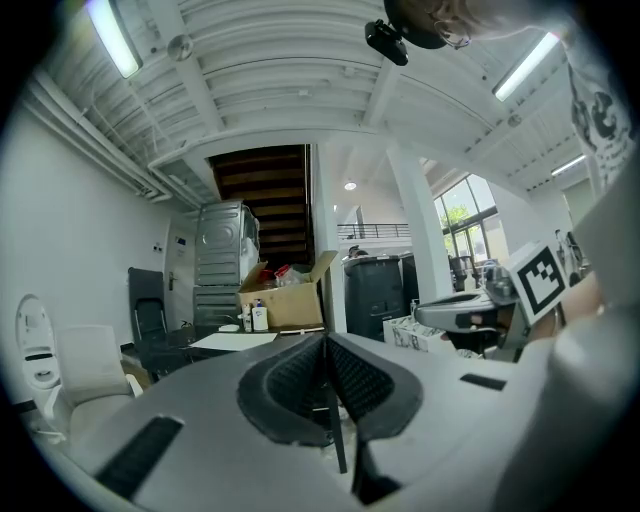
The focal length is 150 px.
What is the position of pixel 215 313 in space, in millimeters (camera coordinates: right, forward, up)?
(-937, 1130, -513)

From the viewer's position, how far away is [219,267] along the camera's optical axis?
47.56 inches

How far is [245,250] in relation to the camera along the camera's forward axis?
1.385m

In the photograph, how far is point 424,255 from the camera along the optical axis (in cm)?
119.2

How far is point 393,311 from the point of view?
130.6cm

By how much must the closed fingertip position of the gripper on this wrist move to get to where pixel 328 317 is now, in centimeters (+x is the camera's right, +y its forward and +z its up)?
(6.4, 130.7, -55.5)

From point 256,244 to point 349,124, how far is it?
5.595 ft

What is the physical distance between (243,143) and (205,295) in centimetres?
162.7

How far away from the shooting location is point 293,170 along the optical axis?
188.5 centimetres

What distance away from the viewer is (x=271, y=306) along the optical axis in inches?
37.18

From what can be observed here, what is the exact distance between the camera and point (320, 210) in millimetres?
1630

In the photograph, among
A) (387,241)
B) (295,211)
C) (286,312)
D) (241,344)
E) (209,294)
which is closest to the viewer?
(241,344)

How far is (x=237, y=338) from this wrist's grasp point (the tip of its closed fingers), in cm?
88.5

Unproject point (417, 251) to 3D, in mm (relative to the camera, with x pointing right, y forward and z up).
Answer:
(911, 1286, 41)

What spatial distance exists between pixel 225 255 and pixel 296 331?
3.108 feet

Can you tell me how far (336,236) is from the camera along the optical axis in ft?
4.282

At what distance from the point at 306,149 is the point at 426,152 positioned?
4.855 feet

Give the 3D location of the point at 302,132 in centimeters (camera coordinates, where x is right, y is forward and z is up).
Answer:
(-19.7, 132.0, 130.0)

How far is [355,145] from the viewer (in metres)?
1.520

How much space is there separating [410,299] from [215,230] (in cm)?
205.8

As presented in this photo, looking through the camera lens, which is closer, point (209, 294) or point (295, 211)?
point (209, 294)

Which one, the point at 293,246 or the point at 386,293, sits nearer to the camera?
the point at 386,293

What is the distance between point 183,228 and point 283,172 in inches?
98.70

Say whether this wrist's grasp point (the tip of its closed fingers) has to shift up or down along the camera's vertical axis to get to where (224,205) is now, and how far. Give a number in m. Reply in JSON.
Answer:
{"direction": "up", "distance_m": 0.555}

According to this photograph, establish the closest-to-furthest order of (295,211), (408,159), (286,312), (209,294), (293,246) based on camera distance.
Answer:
(286,312) < (209,294) < (408,159) < (295,211) < (293,246)

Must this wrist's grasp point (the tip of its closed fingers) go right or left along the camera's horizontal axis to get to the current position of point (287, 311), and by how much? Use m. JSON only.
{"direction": "left", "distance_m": 0.231}
